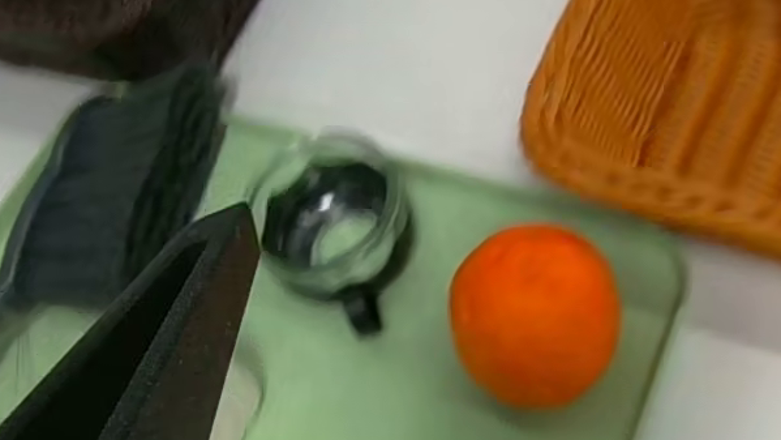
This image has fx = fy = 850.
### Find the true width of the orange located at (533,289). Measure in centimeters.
6.9 cm

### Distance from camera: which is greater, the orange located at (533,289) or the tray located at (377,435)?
the tray

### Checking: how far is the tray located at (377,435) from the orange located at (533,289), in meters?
0.114 m

